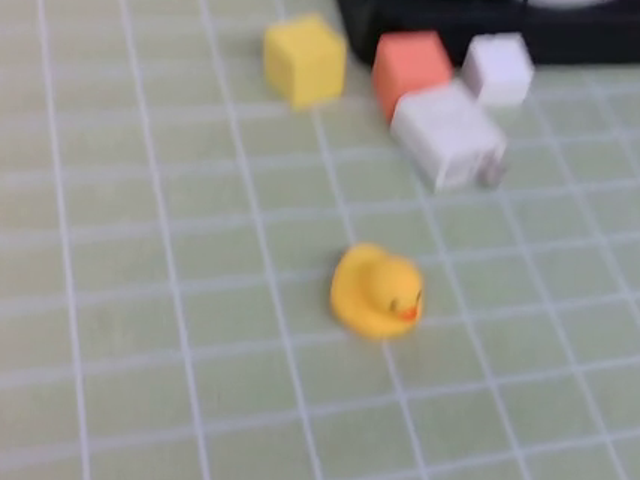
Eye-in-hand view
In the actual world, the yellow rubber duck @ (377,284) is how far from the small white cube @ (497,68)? 19.7 cm
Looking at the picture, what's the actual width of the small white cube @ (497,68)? 4.4 cm
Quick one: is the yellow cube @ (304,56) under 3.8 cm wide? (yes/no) no
